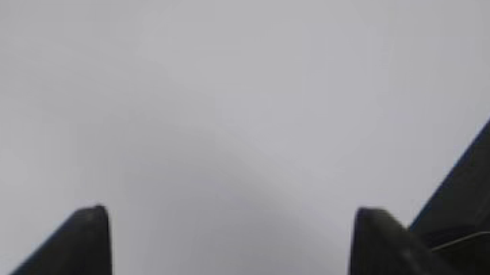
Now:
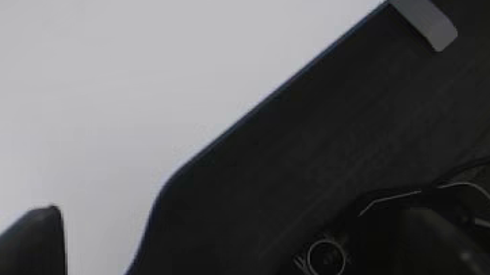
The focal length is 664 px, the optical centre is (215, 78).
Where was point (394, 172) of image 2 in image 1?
hidden
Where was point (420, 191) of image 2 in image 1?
[440, 244]
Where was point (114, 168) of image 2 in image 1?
out of view
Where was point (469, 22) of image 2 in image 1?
hidden
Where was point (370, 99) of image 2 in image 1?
hidden
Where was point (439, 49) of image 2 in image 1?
hidden
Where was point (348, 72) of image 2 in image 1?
hidden
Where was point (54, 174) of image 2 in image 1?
out of view
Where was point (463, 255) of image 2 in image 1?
on the gripper
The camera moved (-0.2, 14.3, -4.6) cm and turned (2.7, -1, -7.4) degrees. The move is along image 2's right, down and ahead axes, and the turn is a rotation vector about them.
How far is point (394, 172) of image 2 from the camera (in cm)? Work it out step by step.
Match in image 1: hidden, so can't triangulate
Estimated depth: about 101.9 cm
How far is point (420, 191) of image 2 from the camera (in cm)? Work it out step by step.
Match in image 1: (440, 244)
Lens distortion: small
With the camera's turn undone = (440, 244) rotated by (-2.7, 1, 7.4) degrees = (430, 308)
Shift in y = 308 - 191 = 117 px
Pixels from centre = 308 - 78 = 230 px
Depth = (focal length * move down - pixels from centre * move ahead) / shift = (664 * 14.3 - 230 * (-4.6)) / 117 = (9495.2 - (-1058)) / 117 = 10553.2 / 117 = 90.2 cm
